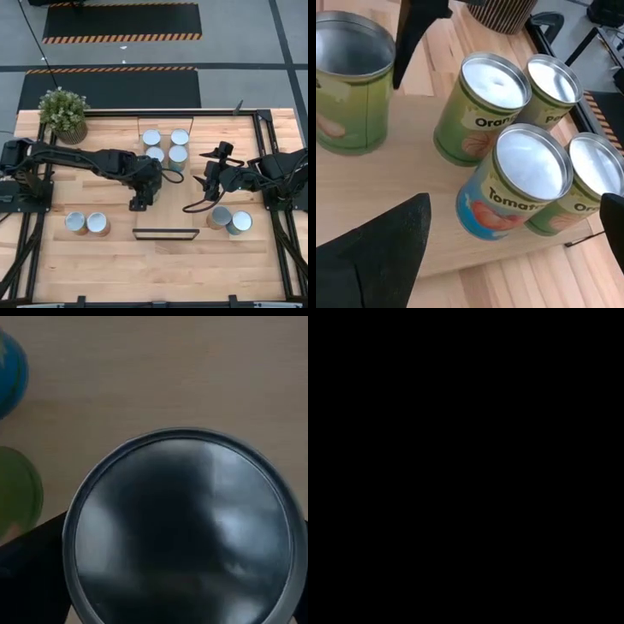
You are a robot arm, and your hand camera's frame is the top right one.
the green can at x=342, y=81 z-depth: 7.3 inches
wrist cam up-down from the gripper axis to the green can at x=342, y=81: 1.5 inches up
lateral move to align with the green can at x=342, y=81: 4.4 inches left
